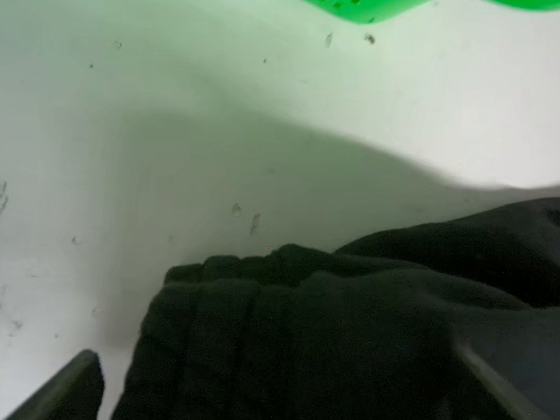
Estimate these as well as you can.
| the surface at <103, 112> camera depth (mm) | 142 |
| the surface at <249, 83> camera depth (mm) | 160 |
| the surface at <146, 353> camera depth (mm) | 103 |
| the surface at <130, 5> camera depth (mm) | 144 |
| the surface at <299, 173> camera depth (mm) | 168 |
